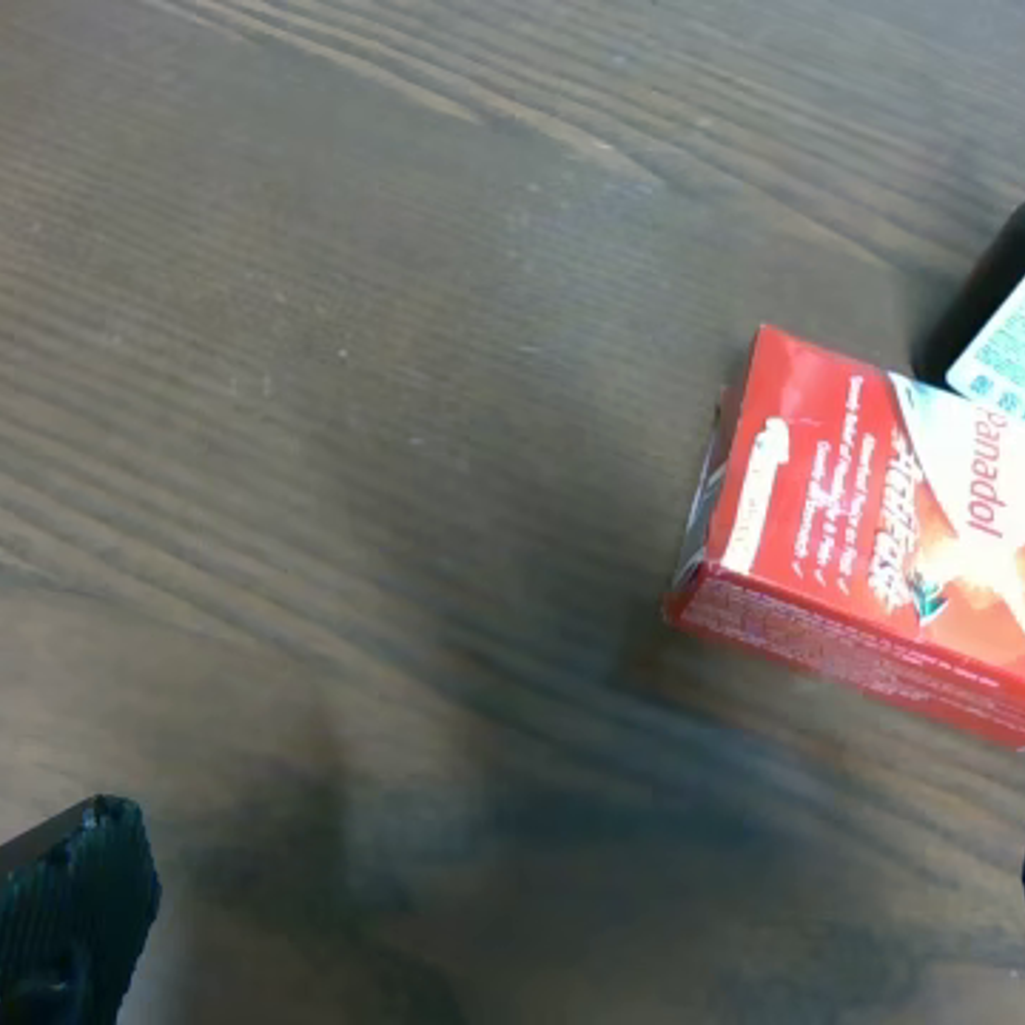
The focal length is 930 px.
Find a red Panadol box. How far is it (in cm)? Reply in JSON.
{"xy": [881, 559], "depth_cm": 19.4}
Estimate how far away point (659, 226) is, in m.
0.280
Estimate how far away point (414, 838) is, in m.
0.181
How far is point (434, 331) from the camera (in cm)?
24.4
